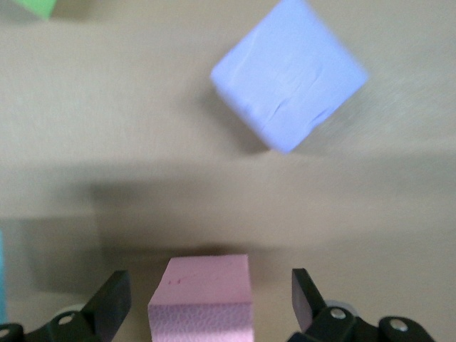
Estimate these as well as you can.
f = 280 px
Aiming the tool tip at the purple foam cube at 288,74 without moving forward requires 1.6 inches right and 4.4 inches up.
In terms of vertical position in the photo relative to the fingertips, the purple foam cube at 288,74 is further up.
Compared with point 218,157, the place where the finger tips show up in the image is lower.
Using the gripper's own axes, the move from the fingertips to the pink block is 0.2 inches left, 0.5 inches down and 0.5 inches back.
